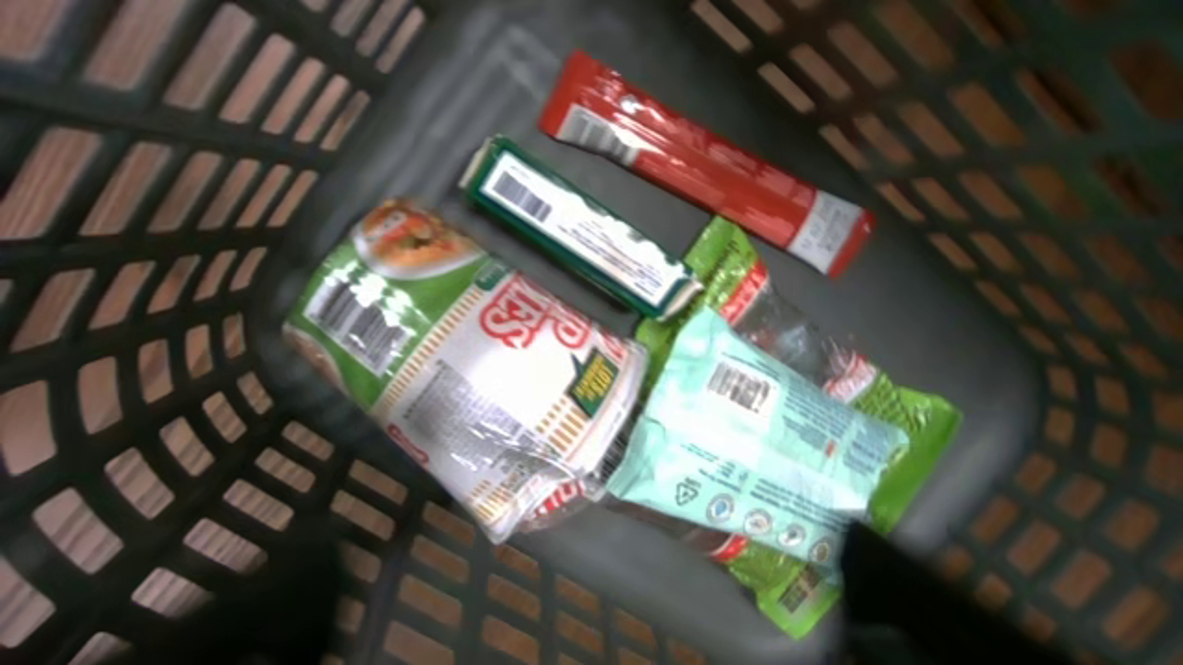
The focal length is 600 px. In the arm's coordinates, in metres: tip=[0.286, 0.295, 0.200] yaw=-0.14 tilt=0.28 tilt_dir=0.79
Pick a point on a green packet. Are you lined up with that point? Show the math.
Green packet: pixel (795, 592)
Going straight down, the gripper lands at: (536, 365)
Offset right in the image ≈ 0.138 m
Offset up in the image ≈ -0.147 m
Image right, in the arm's axes = (cos(yaw), sin(yaw)) = (cos(-0.14), sin(-0.14)) = (0.990, -0.140)
Image up, in the arm's axes = (-sin(yaw), cos(yaw)) = (0.140, 0.990)
Move = offset right * image right + offset up * image up = 0.138 * (0.990, -0.140) + (-0.147) * (0.140, 0.990) = (0.116, -0.165) m
Goal = tip + move = (0.286, 0.295) + (0.116, -0.165) = (0.402, 0.130) m
Distance to move = sqrt(0.116^2 + (-0.165)^2) = 0.202 m
Lined up (within 0.02 m)? 0.202 >= 0.02, so no
